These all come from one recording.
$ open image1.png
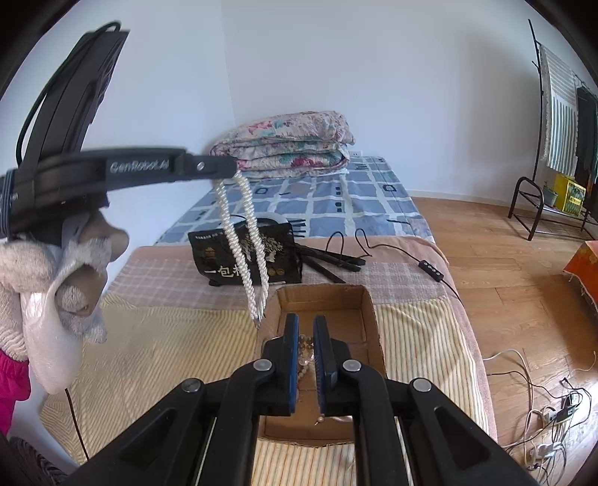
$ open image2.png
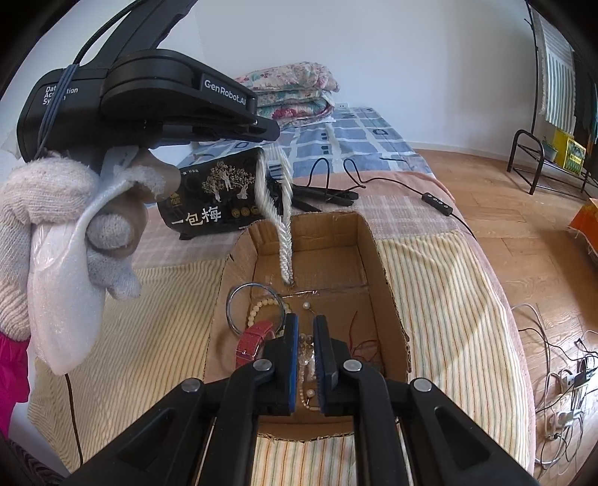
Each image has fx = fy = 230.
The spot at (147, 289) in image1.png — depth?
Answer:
Approx. 21.1 inches.
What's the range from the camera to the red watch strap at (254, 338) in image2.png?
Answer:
Approx. 7.7 inches.
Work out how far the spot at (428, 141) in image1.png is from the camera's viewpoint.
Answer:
Approx. 50.7 inches.
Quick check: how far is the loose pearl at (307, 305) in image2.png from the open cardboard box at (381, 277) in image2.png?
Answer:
Approx. 3.8 inches.
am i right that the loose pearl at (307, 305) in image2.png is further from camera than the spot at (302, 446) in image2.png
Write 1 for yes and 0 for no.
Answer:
1
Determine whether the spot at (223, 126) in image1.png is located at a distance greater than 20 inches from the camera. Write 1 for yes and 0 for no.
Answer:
1
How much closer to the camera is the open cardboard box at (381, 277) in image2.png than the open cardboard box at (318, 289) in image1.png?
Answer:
6.8 inches.
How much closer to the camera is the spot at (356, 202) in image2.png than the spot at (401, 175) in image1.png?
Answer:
42.3 inches.
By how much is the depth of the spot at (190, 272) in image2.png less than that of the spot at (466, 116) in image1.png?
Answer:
28.2 inches.
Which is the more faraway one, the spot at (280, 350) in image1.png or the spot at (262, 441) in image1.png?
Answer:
The spot at (262, 441) in image1.png.
